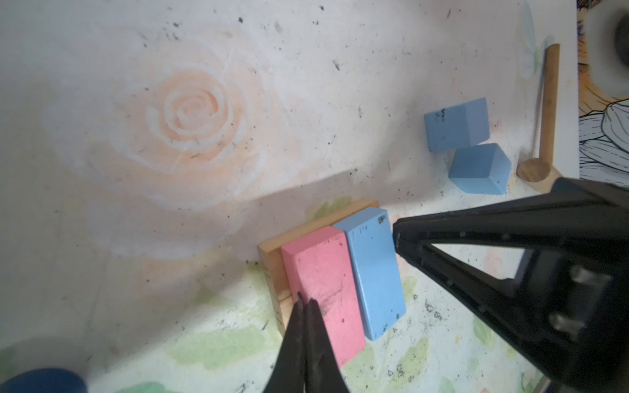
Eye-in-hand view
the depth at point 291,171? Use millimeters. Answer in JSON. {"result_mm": 124}
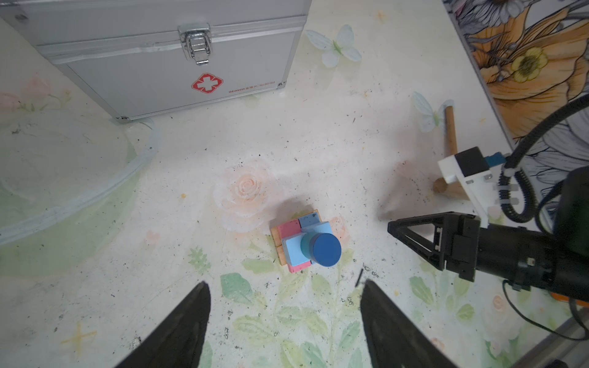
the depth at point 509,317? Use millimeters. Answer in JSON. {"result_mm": 359}
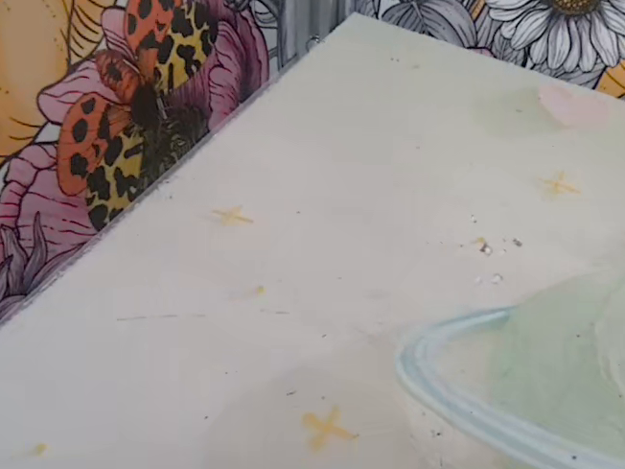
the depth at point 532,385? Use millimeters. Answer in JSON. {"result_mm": 282}
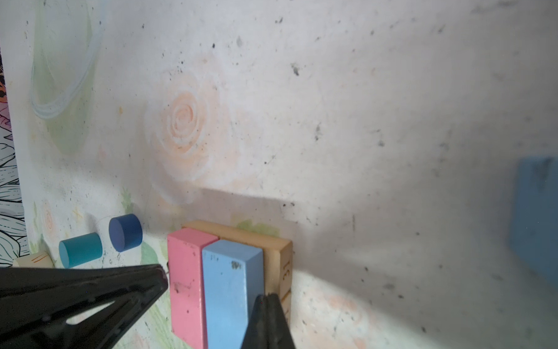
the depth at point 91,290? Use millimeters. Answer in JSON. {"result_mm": 93}
